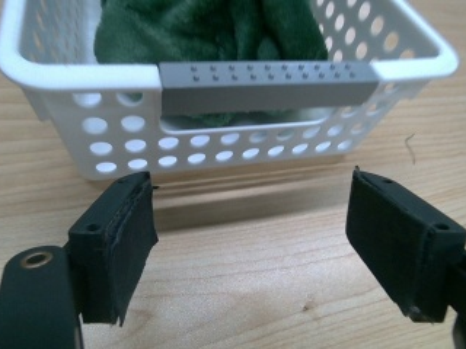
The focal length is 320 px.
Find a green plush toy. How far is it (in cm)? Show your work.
Position in the image: (153, 31)
Endpoints: (96, 31), (319, 31)
Span in pixels = 319 - 96 = 223 px
True span ~ 12.1 cm
Depth = focal length * true span / span in pixels = 320 * 12.1 / 223 = 17.4 cm
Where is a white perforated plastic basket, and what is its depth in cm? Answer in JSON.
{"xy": [104, 101], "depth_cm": 10.5}
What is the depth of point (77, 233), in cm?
6.6
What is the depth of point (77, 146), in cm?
12.8
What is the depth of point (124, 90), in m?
0.095
